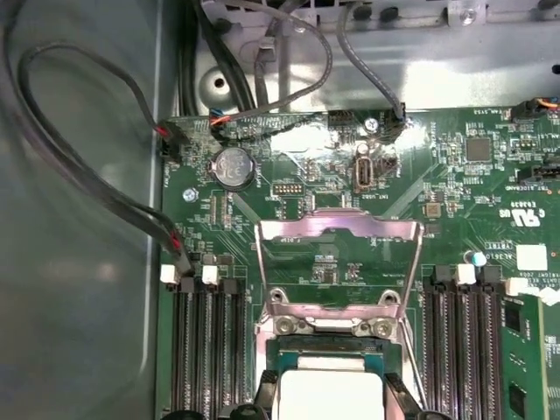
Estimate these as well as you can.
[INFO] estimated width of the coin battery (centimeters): 2.2
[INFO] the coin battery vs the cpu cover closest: cpu cover
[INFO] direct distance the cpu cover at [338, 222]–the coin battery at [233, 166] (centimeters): 7.4
